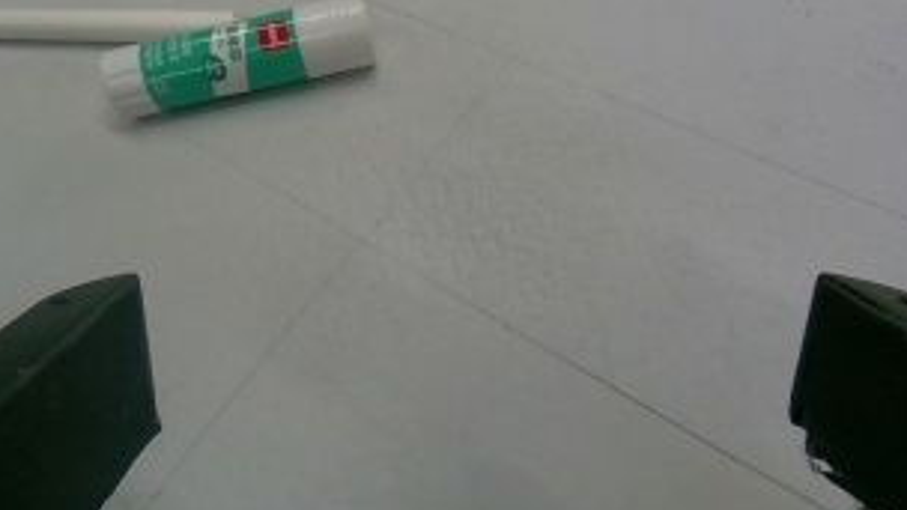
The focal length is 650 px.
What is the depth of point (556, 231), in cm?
20.2
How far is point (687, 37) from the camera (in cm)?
23.4
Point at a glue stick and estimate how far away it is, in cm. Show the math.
Pixel: (278, 49)
Opposite edges: (109, 86), (368, 29)
Size in pixels = √((368 − 109)² + (86 − 29)²) = 265 px
Physical size ≈ 9.4 cm
Depth = focal length × physical size / size in pixels = 650 × 9.4 / 265 = 23.1 cm
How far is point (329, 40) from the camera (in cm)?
22.8
